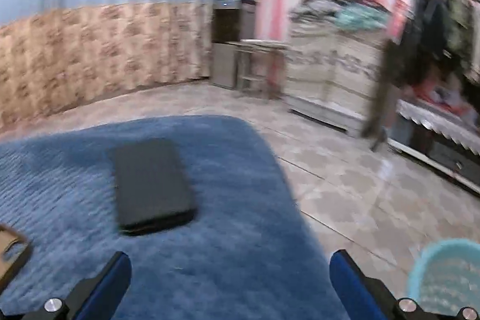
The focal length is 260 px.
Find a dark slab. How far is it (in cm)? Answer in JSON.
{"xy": [152, 193], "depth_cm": 25.6}
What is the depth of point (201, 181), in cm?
29.1
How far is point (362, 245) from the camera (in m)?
0.884
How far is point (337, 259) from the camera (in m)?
0.098
